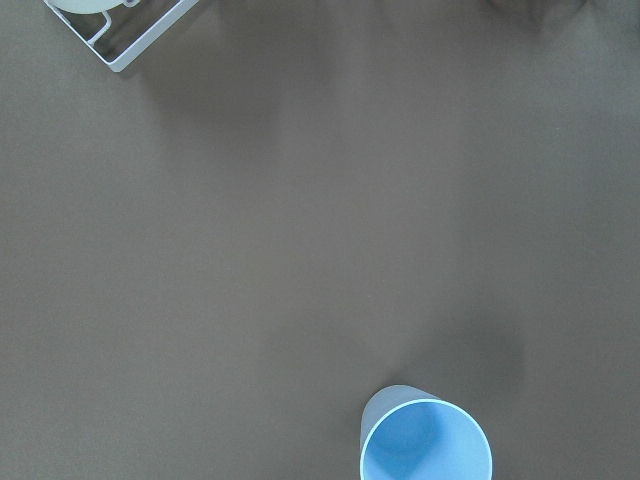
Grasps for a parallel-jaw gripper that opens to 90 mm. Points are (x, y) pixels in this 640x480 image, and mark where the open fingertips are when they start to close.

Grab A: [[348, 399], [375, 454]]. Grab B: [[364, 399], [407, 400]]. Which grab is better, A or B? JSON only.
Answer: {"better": "A", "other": "finger_hits_object"}

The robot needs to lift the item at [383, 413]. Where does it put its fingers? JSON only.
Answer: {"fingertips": [[375, 381], [397, 418]]}

